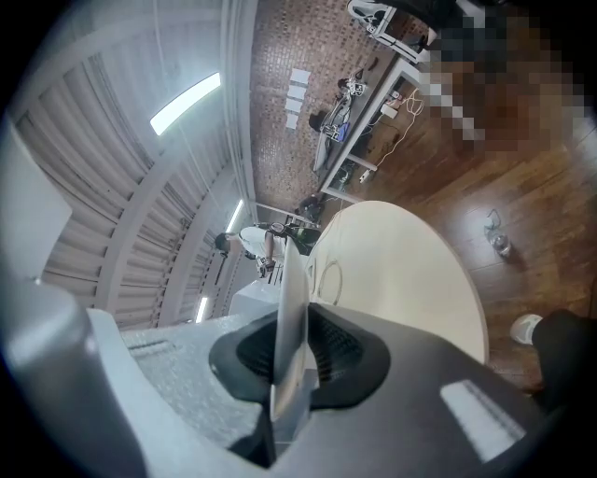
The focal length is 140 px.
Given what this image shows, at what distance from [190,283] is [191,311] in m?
0.933

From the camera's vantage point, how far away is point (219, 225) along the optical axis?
382.9 centimetres

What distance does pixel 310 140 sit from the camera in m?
2.511

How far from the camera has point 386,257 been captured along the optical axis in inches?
9.64

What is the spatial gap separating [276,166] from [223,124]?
156.4 cm

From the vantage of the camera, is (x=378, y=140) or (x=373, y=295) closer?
(x=373, y=295)

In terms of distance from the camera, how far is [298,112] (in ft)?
6.652

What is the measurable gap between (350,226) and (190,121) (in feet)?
9.120

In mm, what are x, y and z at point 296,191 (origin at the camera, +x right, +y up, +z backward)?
(-181, 1278, -4047)

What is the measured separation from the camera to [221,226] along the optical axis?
3.965 metres

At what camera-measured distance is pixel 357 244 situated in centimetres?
36.9

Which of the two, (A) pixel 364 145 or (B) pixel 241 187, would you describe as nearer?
(A) pixel 364 145

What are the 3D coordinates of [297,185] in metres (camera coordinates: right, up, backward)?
(-0.146, 1.395, -3.813)

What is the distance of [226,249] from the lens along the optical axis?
1384mm

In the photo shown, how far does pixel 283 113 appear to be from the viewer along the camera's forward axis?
207.9 centimetres

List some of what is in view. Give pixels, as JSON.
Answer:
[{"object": "plate", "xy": [293, 300]}]

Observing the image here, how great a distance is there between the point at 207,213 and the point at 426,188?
343.7cm

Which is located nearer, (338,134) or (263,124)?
(338,134)
